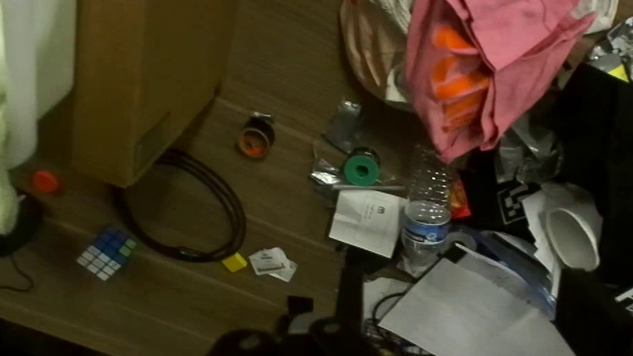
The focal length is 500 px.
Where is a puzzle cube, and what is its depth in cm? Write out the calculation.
Location: (106, 254)
Opposite edges: (91, 272), (125, 233)
Size in the image = sqrt((125 - 91)**2 + (272 - 233)**2) = 52 px
Real size ~ 8.2 cm
Depth = focal length * real size / size in the image = 500 * 8.2 / 52 = 78.8 cm
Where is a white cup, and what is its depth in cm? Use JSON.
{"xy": [573, 240], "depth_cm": 64.9}
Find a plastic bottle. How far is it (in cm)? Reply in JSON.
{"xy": [428, 227], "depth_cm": 70.0}
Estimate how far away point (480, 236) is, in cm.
73.0
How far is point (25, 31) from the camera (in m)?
0.29
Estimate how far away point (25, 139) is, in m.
0.33
